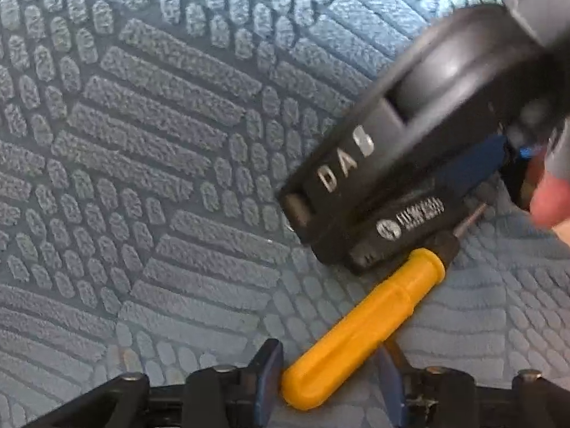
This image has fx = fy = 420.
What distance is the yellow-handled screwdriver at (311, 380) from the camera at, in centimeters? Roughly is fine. Approximately 14 cm.
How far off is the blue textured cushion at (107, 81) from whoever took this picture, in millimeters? I'd say 125 mm.
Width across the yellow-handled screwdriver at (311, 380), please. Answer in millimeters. Somewhere near 18 mm.
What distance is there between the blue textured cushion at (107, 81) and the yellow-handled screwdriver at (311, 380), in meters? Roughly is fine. I get 0.13 m.
